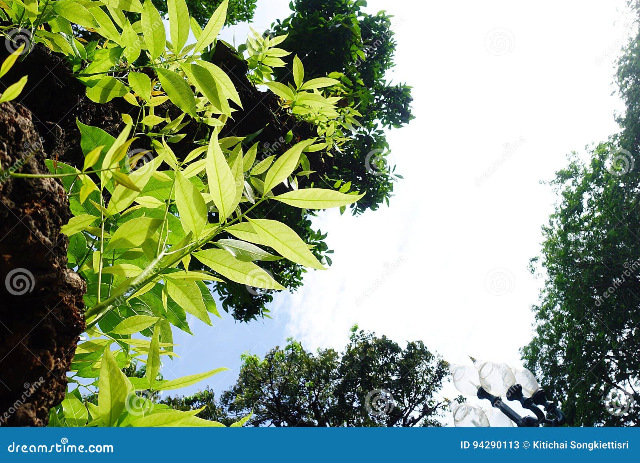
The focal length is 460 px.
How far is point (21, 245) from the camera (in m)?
1.049
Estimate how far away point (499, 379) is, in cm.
378.9
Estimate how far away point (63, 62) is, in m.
1.401
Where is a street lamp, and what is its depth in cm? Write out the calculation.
Position in the image: (499, 387)
Endpoints: (453, 382), (563, 414)
Apparent span = √((563 - 453)² + (414 - 382)²) = 115 px
True span ≈ 95.0 cm
Depth = focal length × true span / apparent span = 460 × 95.0 / 115 = 380.0 cm
